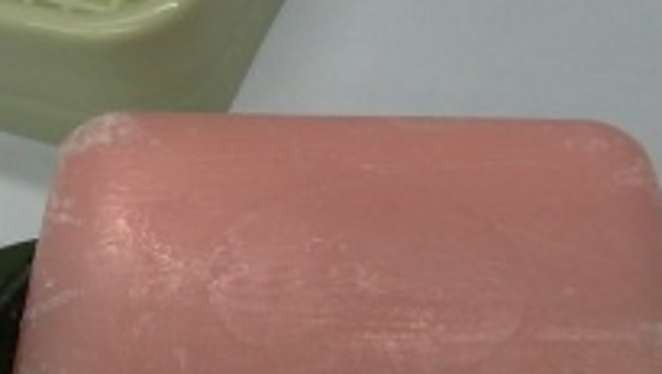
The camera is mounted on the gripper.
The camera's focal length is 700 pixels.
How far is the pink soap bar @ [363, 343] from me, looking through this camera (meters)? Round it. About 0.07 m.
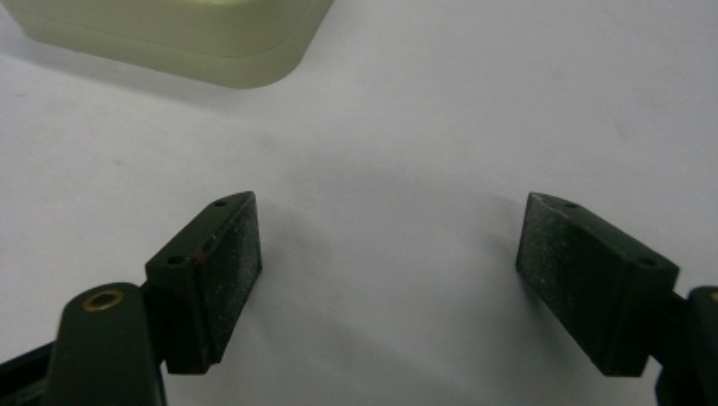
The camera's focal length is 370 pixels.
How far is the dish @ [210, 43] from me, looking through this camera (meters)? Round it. About 0.12 m.
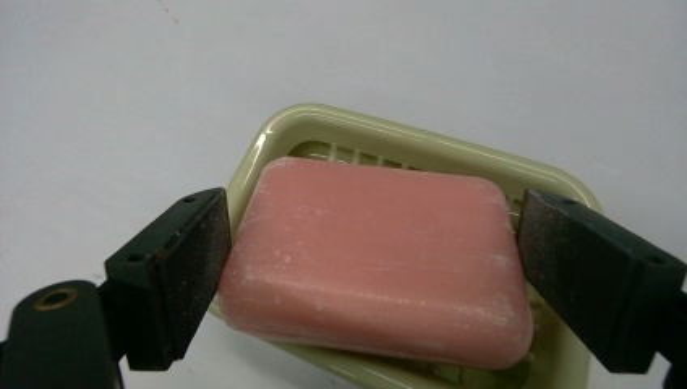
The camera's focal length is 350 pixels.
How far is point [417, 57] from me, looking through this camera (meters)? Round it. About 0.18 m.
